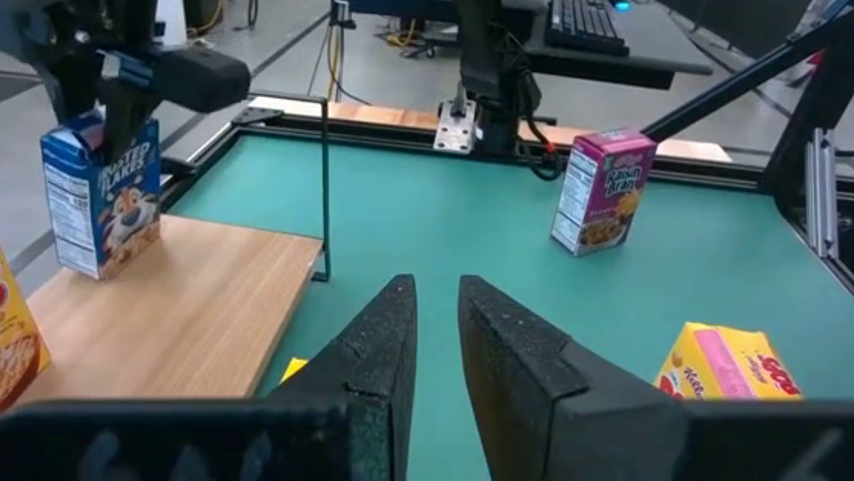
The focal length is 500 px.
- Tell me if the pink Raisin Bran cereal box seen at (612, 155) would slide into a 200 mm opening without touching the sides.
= yes
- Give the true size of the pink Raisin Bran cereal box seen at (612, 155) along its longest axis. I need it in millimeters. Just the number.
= 130
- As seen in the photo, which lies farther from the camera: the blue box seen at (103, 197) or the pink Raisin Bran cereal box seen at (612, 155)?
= pink Raisin Bran cereal box
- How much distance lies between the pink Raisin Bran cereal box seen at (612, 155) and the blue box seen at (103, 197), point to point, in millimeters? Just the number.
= 435
